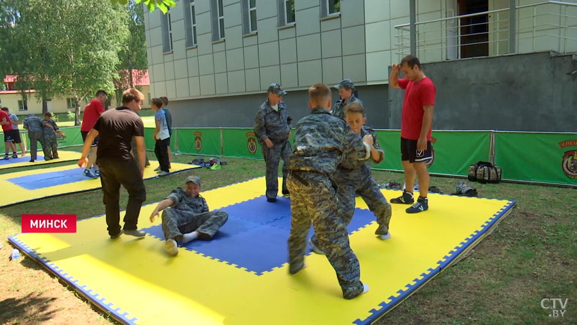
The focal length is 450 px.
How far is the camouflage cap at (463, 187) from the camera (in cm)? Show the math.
Endpoints: (455, 188), (472, 188)
Real size: about 29.2 cm
Size in the image = 472 - 455 = 17 px
Distance from the camera = focal length * real size / size in the image = 450 * 29.2 / 17 = 772.9 cm
